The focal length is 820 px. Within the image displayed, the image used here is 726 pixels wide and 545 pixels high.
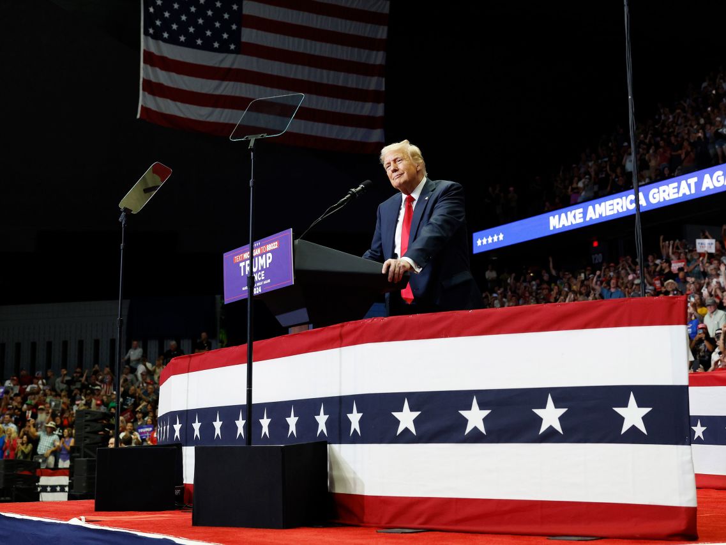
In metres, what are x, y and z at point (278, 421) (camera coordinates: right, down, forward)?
(-0.40, 0.70, 3.86)

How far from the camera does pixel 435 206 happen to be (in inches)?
150

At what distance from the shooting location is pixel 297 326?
4.27m

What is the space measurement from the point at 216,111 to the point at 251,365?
1304 cm

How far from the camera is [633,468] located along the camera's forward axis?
9.19ft

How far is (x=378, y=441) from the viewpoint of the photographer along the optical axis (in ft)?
11.0

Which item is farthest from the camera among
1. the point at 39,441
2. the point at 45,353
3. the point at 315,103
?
the point at 45,353

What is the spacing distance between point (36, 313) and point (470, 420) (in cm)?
1950

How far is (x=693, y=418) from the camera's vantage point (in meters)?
5.93

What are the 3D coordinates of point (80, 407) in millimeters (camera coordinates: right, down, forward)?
(-5369, 2557, 15519)

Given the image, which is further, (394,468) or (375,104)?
(375,104)

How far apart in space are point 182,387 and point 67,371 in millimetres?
16571

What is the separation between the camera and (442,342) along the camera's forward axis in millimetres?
3240

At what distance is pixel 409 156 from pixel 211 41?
12.8 m

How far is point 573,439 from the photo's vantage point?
2.91m

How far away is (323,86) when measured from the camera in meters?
16.4

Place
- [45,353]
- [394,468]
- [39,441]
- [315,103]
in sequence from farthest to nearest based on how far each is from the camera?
[45,353]
[315,103]
[39,441]
[394,468]

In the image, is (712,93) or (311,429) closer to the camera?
(311,429)

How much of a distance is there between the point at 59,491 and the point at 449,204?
37.7 feet

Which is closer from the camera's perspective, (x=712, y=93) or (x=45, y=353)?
(x=712, y=93)

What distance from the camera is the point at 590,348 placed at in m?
2.94

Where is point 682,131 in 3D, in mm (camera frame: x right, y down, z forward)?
(5940, -2609, 15259)

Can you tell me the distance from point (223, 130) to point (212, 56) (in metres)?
1.41
